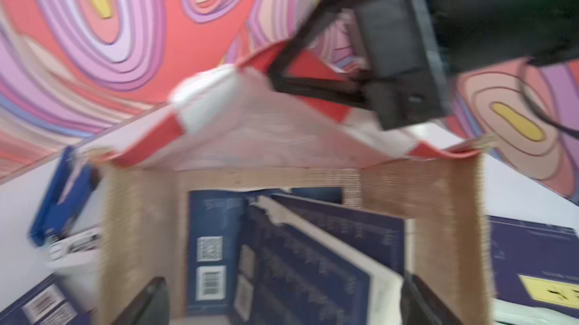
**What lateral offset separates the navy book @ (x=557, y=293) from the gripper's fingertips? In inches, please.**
12.0 inches right or so.

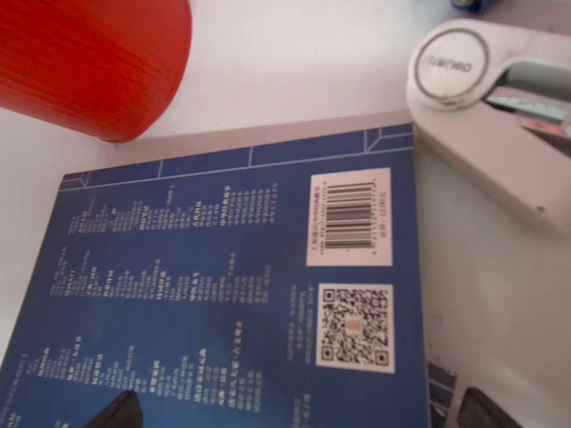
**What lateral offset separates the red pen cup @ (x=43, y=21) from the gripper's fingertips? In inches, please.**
4.5 inches left or so.

